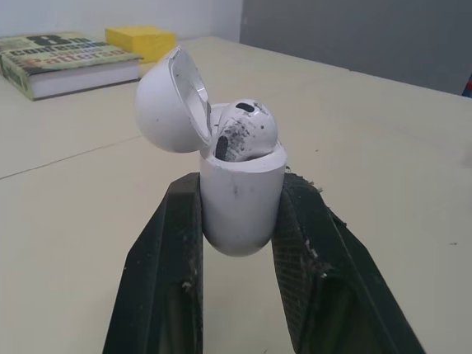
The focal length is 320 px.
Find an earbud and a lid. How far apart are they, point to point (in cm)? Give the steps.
Earbud: pixel (247, 129), depth ≈ 7.1 cm
Lid: pixel (172, 106), depth ≈ 6.7 cm
Offset across the image ≈ 1.7 cm
Depth offset = 7.1 - 6.7 = 0.4 cm
Total distance = √(offset across the image² + depth offset²) = √(1.7² + 0.4²) = 1.7 cm
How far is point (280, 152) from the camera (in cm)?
7.4
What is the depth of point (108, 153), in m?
0.289
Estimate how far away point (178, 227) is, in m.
0.066
